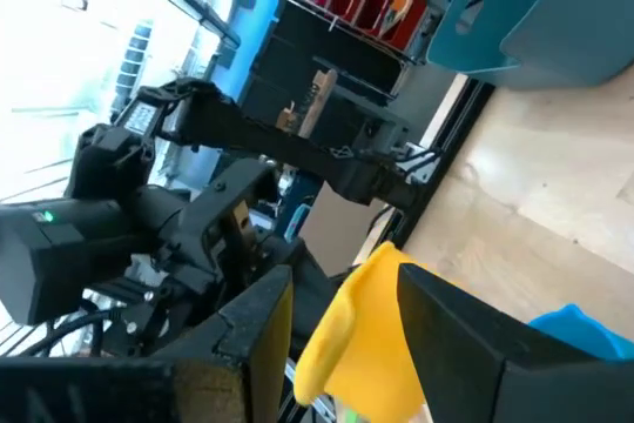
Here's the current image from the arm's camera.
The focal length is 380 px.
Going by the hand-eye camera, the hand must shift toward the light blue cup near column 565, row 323 down.
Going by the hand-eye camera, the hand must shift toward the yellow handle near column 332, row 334 down.
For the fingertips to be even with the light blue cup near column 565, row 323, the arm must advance 11 centimetres.
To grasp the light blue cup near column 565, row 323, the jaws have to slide right.
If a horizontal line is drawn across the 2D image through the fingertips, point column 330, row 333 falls below it.
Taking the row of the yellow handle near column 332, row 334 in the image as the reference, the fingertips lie above it.
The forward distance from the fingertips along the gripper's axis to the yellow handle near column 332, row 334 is 3 centimetres.
